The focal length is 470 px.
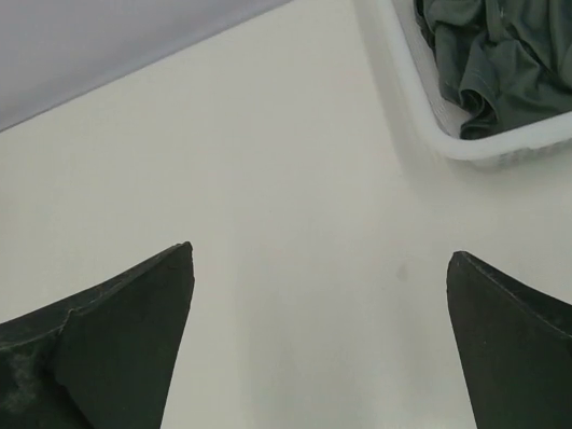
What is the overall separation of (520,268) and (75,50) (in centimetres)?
59.8

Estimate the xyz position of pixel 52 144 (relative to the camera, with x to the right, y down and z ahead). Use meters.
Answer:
(-0.316, -0.095, 0.655)

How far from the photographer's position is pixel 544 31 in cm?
38.4

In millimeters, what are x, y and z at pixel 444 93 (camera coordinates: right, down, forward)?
(137, -105, 390)

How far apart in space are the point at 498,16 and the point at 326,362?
33.0 cm

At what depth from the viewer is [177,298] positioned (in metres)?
0.141

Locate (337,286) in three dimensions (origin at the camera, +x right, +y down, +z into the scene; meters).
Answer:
(0.046, 0.062, 0.403)

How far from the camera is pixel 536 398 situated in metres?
0.084

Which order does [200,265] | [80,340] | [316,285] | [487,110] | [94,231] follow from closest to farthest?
[80,340], [487,110], [316,285], [200,265], [94,231]

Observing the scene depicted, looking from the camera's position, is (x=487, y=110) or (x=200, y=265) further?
(x=200, y=265)

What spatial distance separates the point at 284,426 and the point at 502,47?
1.200ft

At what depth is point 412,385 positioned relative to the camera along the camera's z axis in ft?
1.142

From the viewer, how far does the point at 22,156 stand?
0.673 meters

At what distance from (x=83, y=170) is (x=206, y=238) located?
0.745 ft

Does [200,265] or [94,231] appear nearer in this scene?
[200,265]

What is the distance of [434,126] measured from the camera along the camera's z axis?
12.47 inches

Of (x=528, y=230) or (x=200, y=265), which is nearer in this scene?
(x=528, y=230)

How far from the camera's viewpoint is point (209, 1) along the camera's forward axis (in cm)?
59.2

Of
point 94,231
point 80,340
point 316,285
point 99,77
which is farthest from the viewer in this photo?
point 99,77

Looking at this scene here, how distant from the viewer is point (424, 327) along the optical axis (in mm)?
361

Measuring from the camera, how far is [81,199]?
0.586 m

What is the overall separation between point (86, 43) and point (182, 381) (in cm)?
45.3

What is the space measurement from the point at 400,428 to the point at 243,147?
31.5 centimetres
